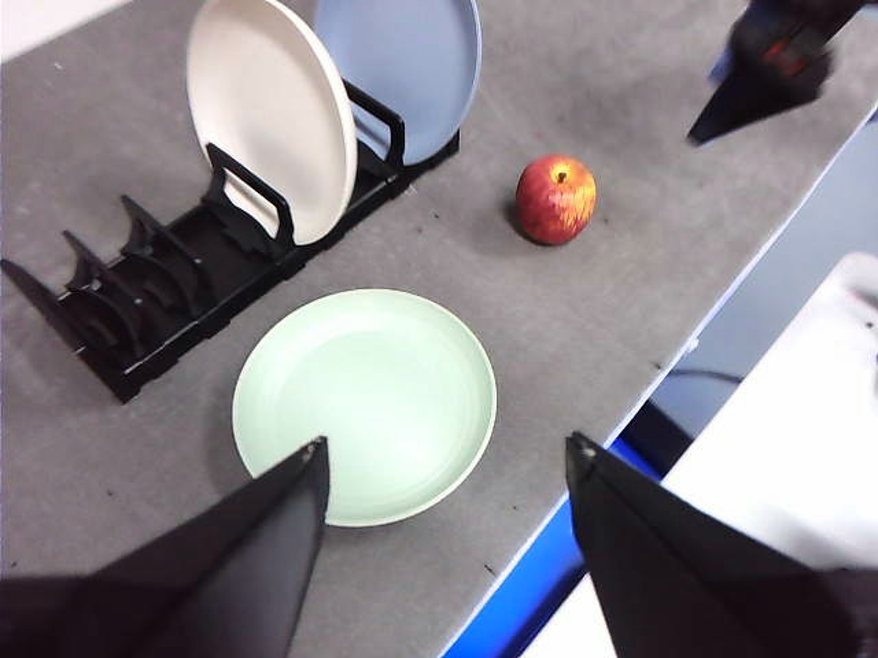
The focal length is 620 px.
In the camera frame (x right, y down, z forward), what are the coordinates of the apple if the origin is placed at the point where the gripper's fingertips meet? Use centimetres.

[9.4, -14.5, 41.2]

